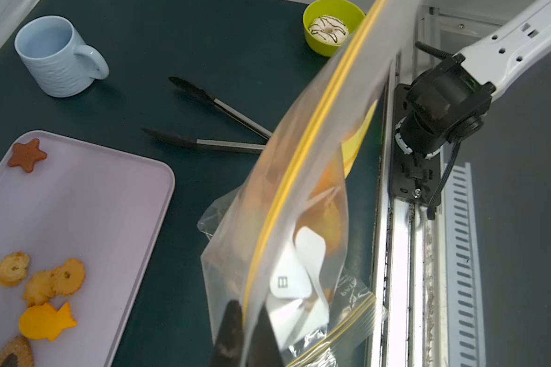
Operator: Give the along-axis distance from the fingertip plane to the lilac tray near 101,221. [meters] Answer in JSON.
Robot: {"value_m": 0.285}
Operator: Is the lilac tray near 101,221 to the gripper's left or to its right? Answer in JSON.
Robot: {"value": "left"}
